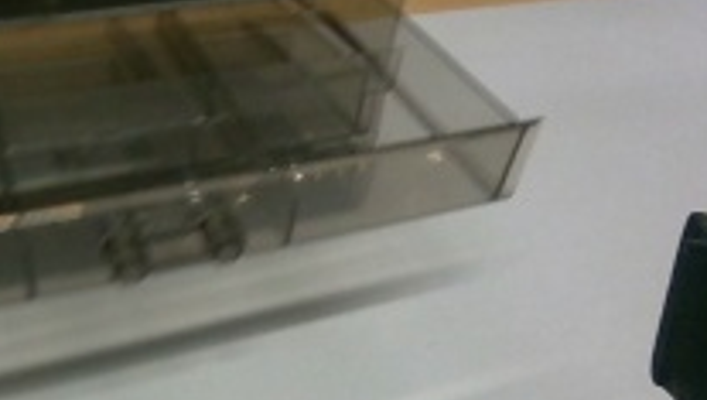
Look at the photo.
| camera distance difference the box at (63, 107) vs pixel (128, 220) | 2.6 inches |
| lens-to-pixel (541, 254) distance | 13.2 inches |
| pixel (59, 316) camera depth | 10.3 inches |
| camera depth of pixel (42, 138) | 9.2 inches |
